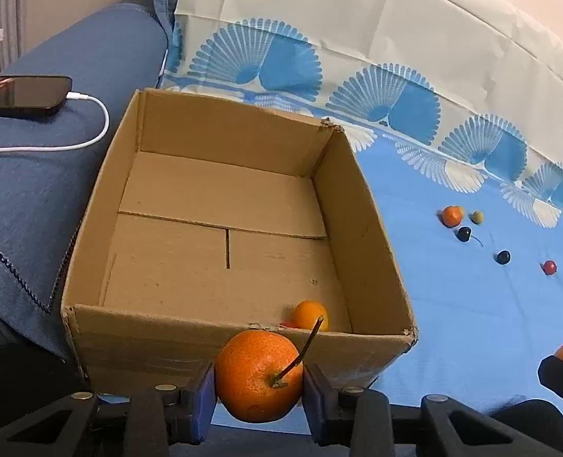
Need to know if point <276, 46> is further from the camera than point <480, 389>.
yep
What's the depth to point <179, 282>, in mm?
around 395 millimeters
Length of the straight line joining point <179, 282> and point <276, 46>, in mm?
around 558 millimeters
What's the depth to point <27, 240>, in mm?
around 273 millimeters
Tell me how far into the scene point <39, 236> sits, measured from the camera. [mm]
around 291 millimeters
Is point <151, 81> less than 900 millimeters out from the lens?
yep
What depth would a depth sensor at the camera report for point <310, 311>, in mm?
around 374 millimeters
